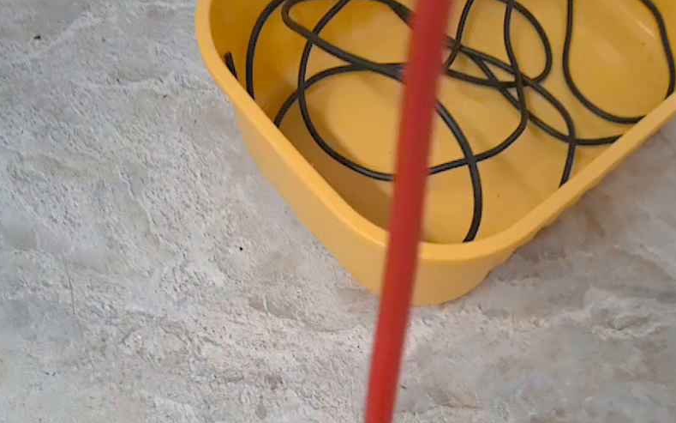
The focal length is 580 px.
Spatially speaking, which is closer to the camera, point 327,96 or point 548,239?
point 548,239

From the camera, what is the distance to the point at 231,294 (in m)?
0.257

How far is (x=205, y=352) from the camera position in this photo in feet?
0.798

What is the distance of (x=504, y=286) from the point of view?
261 mm

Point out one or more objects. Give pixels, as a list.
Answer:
- loose black cable (519,59)

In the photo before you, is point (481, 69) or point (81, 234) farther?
point (481, 69)

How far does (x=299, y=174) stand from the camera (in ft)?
0.690

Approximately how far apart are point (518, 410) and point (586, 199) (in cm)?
11.0

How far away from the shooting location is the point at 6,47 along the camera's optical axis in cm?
32.7

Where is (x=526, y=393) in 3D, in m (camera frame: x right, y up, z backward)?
(0.081, -0.073, -0.234)

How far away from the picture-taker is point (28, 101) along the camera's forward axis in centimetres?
31.0

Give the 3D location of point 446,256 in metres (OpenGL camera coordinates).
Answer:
(0.036, -0.015, -0.193)

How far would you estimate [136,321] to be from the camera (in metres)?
0.250

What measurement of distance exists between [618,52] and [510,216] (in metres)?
0.122

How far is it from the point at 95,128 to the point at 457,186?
0.176 meters

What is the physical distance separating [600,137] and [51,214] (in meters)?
0.265

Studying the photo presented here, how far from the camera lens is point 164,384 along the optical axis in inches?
9.28

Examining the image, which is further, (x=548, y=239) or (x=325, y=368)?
(x=548, y=239)
